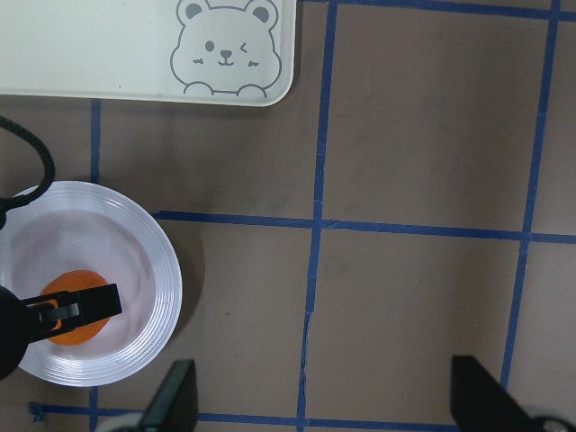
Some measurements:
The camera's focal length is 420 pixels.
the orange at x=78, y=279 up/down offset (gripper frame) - 0.038 meters down
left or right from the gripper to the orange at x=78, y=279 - left
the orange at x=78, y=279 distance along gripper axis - 0.268 meters
